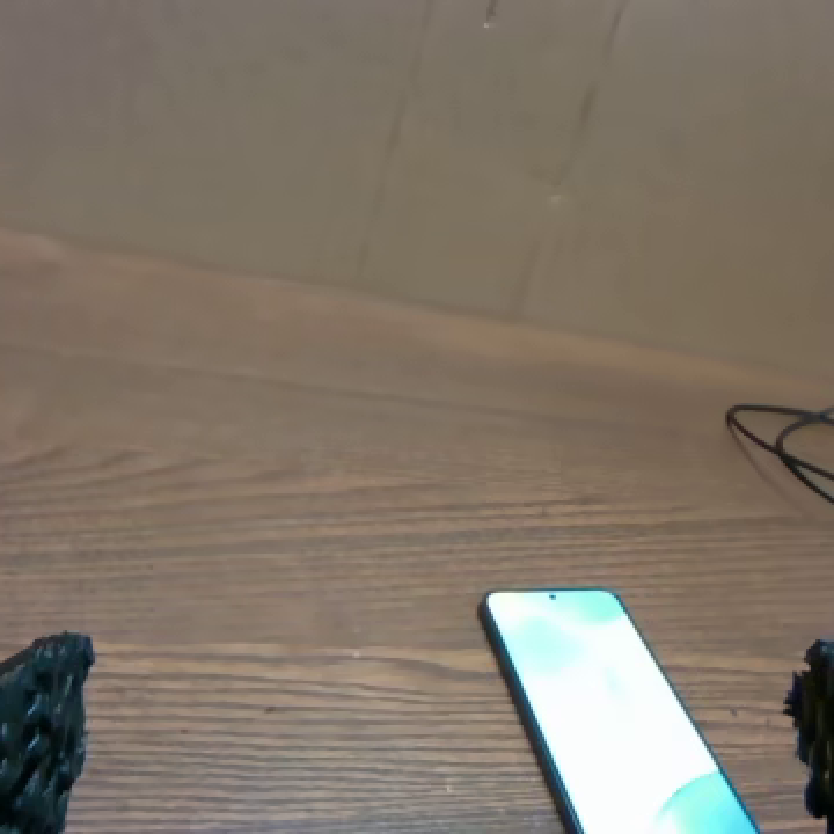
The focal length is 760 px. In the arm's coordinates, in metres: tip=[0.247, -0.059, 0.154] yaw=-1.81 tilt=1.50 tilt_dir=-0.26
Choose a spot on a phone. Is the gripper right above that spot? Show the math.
Phone: pixel (638, 779)
Going straight down, the gripper lands: below the picture
Error right in the picture ≈ 0.127 m
Error up in the picture ≈ 0.115 m
Picture right, in the arm's axes = (cos(yaw), sin(yaw)) = (cos(-1.81), sin(-1.81)) = (-0.237, -0.972)
Picture up, in the arm's axes = (-sin(yaw), cos(yaw)) = (0.972, -0.237)
Move = error right · picture right + error up · picture up = 0.127 · (-0.237, -0.972) + 0.115 · (0.972, -0.237) = (0.082, -0.151) m
Goal = tip + move = (0.247, -0.059) + (0.082, -0.151) = (0.329, -0.210) m
Distance to move = √(0.082² + (-0.151)²) = 0.172 m
Lined up (within 0.02 m)? 0.172 ≥ 0.02, so no
